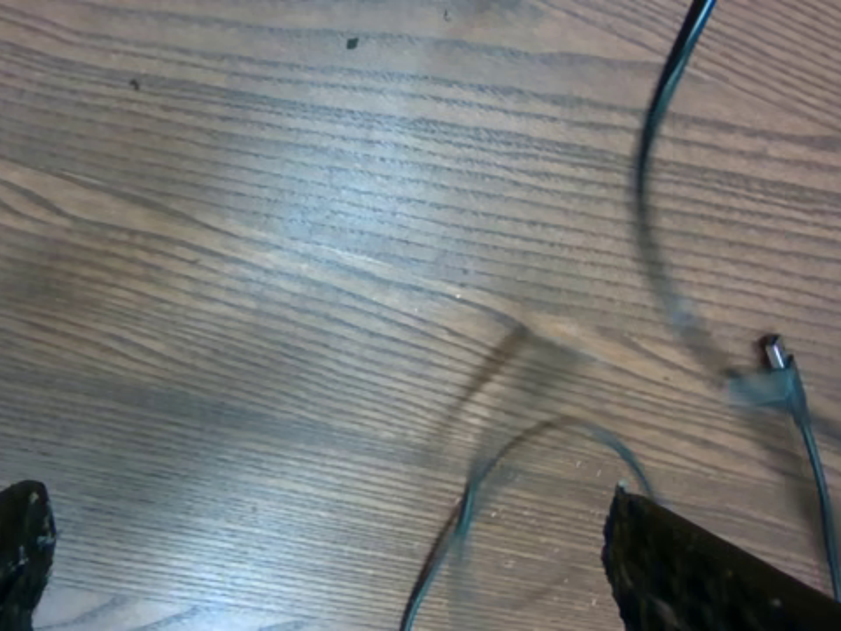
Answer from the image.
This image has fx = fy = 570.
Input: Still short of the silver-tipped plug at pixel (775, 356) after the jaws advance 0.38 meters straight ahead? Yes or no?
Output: no
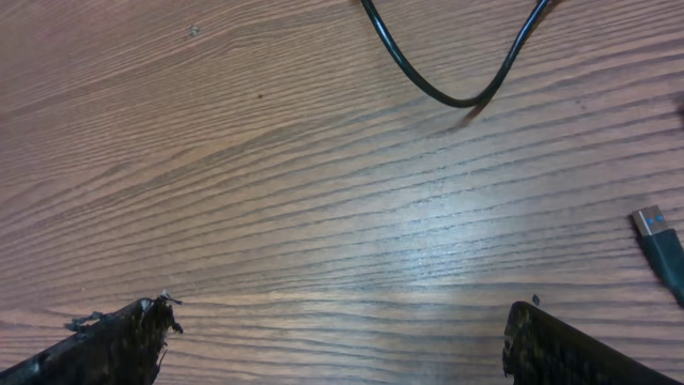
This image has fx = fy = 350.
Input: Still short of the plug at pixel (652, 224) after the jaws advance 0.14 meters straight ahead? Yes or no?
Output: no
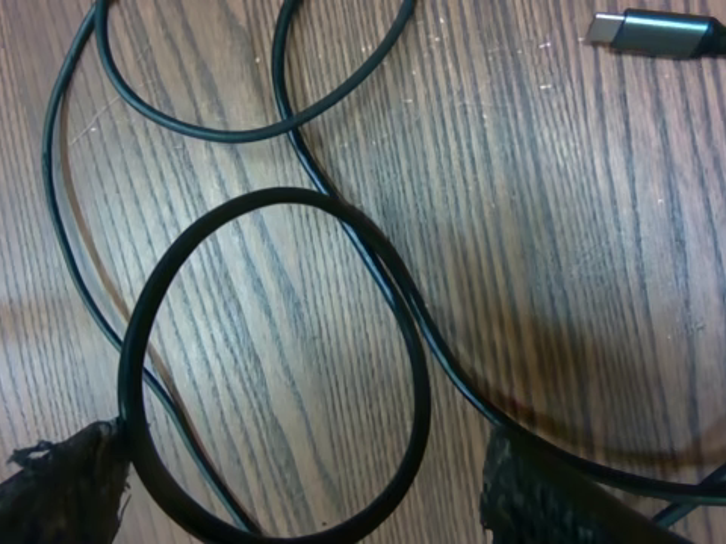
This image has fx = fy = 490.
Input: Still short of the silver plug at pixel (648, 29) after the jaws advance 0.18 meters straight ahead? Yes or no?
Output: no
